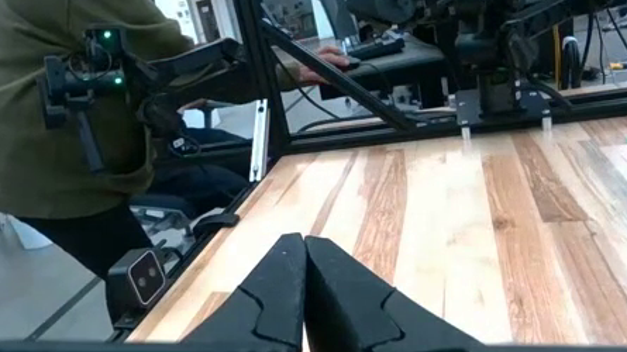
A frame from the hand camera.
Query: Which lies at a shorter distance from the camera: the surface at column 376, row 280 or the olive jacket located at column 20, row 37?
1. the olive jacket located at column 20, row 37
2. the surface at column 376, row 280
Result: 2.
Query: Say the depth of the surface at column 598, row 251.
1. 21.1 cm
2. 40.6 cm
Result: 2.
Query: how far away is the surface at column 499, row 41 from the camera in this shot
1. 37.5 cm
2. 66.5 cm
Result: 2.
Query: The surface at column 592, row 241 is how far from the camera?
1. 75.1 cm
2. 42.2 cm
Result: 2.
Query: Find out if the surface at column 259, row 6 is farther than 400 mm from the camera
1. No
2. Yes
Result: 2.
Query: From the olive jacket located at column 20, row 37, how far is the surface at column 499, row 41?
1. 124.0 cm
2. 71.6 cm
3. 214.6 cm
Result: 2.
